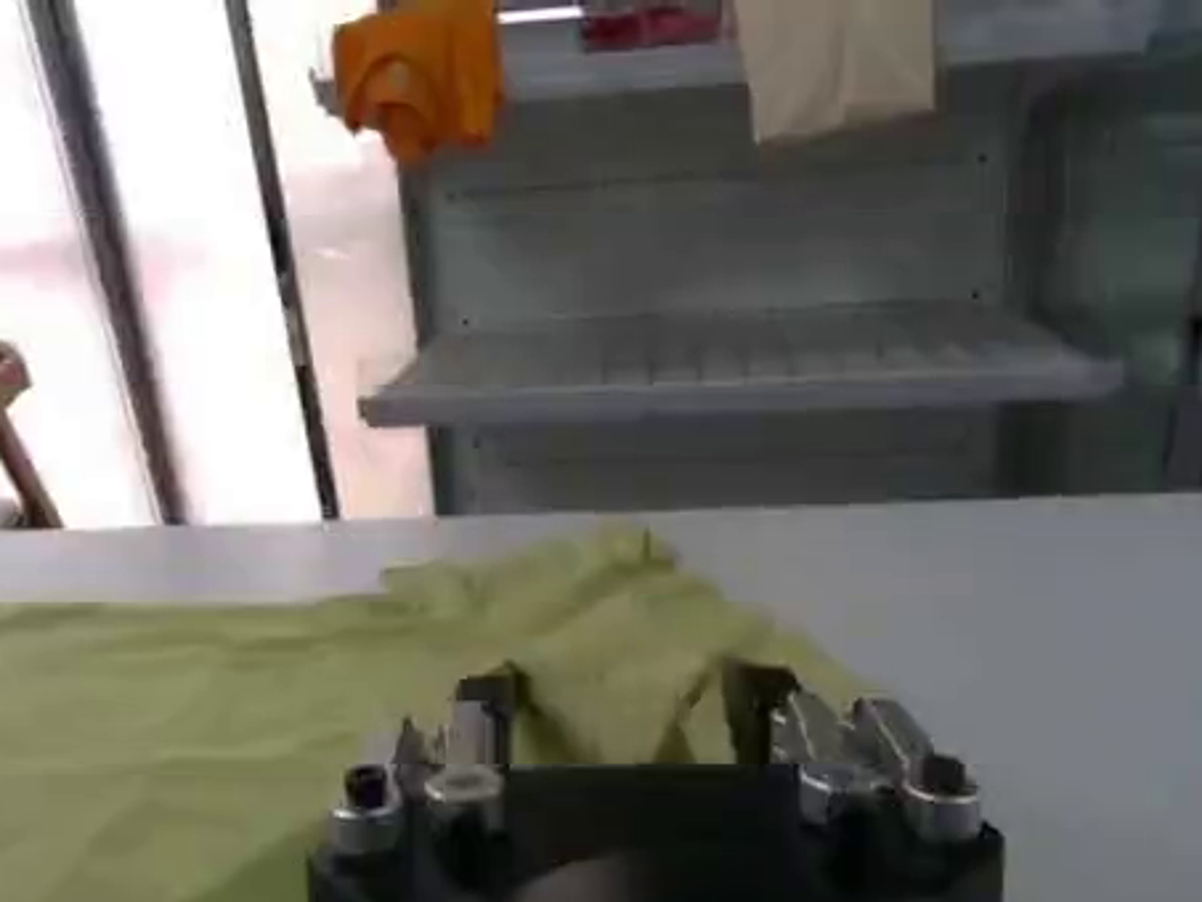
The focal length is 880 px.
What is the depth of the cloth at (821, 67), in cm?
90.3
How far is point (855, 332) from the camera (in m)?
1.199
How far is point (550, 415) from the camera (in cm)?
106.6
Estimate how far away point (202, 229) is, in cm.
165.5
